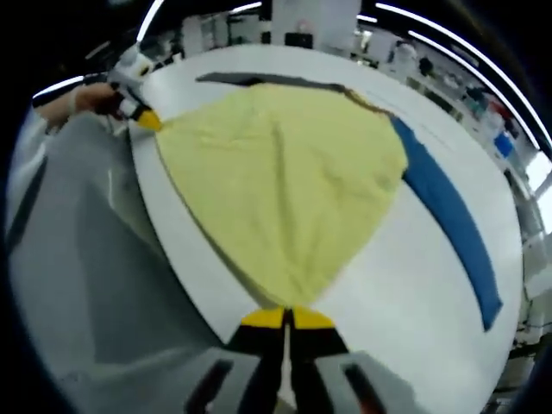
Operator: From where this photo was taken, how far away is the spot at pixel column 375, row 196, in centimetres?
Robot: Somewhere near 17.2 centimetres.
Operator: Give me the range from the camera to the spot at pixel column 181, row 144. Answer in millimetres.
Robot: Close to 223 millimetres.
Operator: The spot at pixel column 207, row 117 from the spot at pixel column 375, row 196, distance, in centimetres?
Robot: They're about 28.4 centimetres apart.
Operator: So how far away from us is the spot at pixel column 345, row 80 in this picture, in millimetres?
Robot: It's about 400 millimetres away.
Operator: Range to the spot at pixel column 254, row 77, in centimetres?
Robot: 35.6 centimetres or so.
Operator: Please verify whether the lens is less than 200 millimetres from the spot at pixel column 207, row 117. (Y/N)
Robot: N
